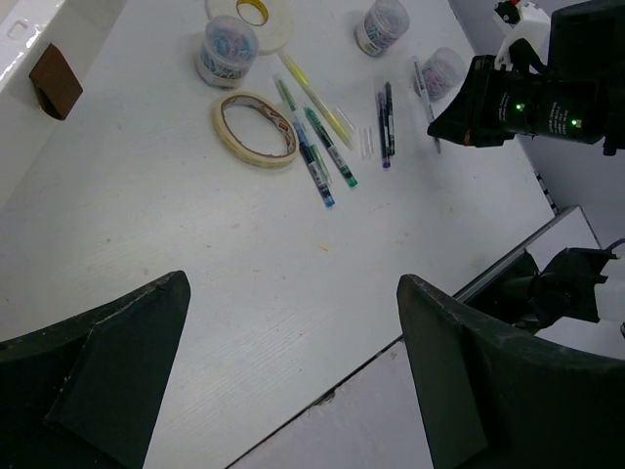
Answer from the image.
> which is nearer, point (351, 113) or point (116, 148)
Point (116, 148)
> which is nearer, point (533, 303) or point (405, 327)
Point (405, 327)
> How far off is point (533, 303) from point (116, 148)? Give it in centimetres.
52.1 centimeters
> what depth is point (519, 26) at
Give it in centimetres.
39.2 centimeters
> Estimate the camera's range to point (264, 129). Give it in centimetres.
46.0 centimeters
> Tell me how far into the scene point (375, 431) sits, measured from the camera. Give it in centimetres.
44.0 centimeters
